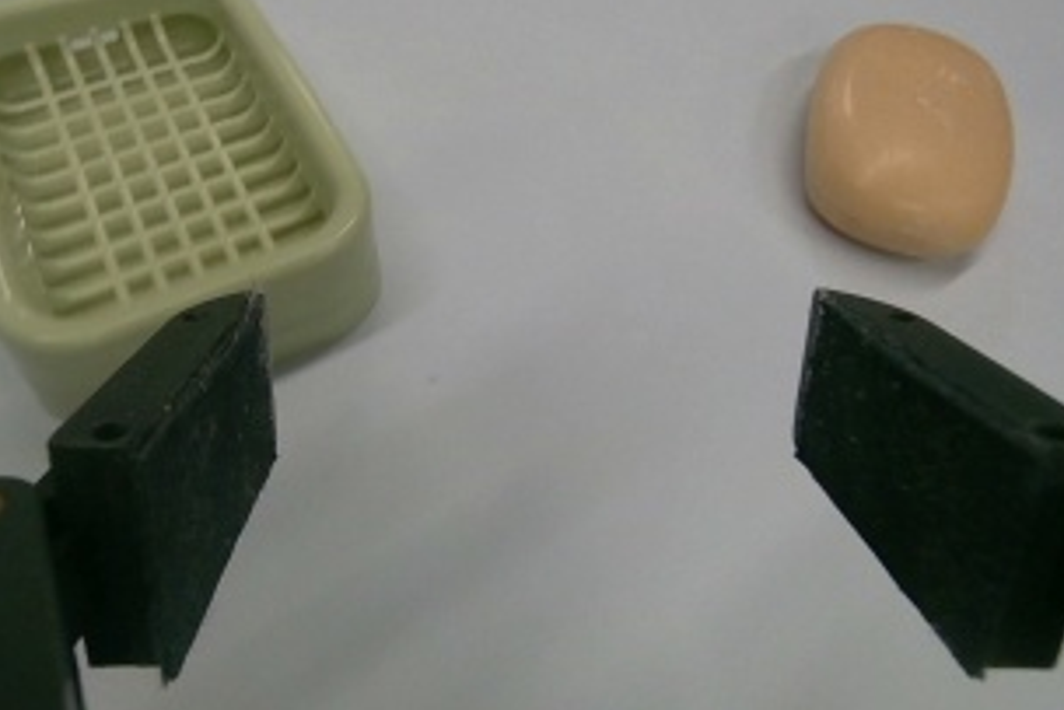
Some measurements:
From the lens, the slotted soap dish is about 19.0 cm away.
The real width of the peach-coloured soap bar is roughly 5.5 cm.
